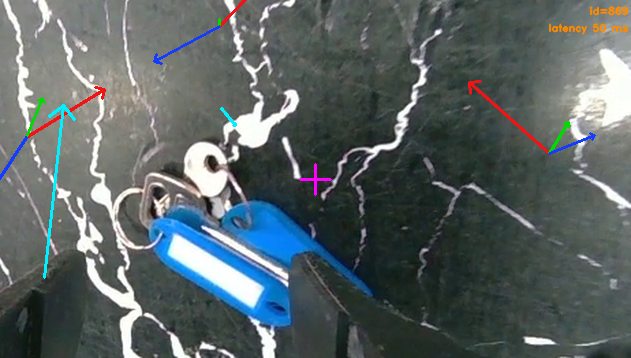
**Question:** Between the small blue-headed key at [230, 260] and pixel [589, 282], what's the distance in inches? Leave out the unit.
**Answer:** 3.4

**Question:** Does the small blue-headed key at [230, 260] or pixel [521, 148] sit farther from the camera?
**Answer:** small blue-headed key at [230, 260]

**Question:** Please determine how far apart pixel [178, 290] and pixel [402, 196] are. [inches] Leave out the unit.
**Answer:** 3.0

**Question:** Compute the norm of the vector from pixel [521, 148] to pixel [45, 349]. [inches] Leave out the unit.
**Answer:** 4.1

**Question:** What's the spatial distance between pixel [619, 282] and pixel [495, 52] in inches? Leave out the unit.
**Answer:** 2.3

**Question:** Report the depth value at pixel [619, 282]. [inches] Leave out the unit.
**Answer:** 5.6

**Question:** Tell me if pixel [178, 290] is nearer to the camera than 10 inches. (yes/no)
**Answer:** Yes.

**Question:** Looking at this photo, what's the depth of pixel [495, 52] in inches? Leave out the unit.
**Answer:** 5.1

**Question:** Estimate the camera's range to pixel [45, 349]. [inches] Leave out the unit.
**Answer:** 4.0

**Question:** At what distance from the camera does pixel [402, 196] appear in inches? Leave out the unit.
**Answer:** 5.8

